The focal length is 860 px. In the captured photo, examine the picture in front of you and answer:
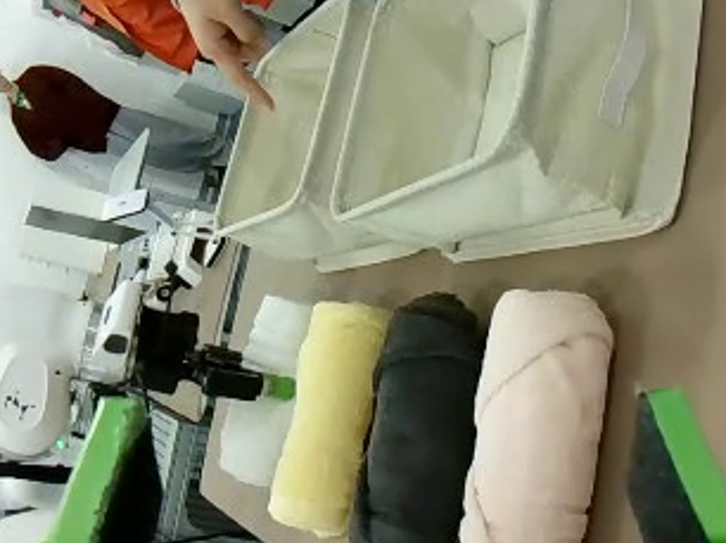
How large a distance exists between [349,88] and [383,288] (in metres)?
0.21

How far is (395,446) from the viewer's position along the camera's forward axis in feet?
1.99

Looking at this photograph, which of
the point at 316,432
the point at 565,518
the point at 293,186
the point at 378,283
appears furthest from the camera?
the point at 293,186

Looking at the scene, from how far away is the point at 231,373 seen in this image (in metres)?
0.87

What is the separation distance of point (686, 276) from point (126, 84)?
4.94 m

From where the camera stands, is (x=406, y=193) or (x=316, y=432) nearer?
(x=406, y=193)

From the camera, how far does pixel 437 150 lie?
74.2 centimetres

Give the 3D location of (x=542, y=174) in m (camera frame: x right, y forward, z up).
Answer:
(0.099, 0.466, 0.053)

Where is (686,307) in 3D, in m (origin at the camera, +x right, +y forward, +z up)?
(0.186, 0.474, -0.023)

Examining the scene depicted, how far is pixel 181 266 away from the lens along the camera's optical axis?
2.41 meters

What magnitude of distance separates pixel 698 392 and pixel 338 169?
0.36m

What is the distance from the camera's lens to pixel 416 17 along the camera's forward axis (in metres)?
0.73

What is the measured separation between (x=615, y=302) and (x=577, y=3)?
0.622ft

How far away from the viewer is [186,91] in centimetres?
484.4

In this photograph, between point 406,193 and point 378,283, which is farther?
point 378,283

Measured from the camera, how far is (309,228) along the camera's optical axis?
0.80 meters

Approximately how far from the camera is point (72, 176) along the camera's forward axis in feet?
16.00

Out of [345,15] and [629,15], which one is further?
[345,15]

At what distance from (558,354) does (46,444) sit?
54.7 centimetres

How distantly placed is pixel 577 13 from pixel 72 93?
4.82 m

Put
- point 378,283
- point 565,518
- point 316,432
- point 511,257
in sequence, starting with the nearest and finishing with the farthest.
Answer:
1. point 565,518
2. point 511,257
3. point 316,432
4. point 378,283

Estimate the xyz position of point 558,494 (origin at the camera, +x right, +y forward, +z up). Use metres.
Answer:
(0.110, 0.474, -0.129)

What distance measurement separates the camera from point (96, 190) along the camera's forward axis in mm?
4972
